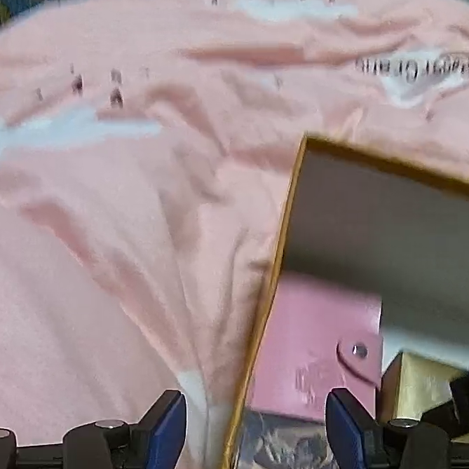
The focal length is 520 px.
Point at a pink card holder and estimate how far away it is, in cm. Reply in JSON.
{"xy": [320, 342], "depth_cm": 31.3}
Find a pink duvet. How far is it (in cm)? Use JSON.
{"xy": [55, 256], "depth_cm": 22.6}
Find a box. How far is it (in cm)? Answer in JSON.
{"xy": [457, 256], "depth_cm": 32.5}
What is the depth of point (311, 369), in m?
0.300
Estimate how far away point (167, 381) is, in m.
0.237
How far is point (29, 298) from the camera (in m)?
0.189
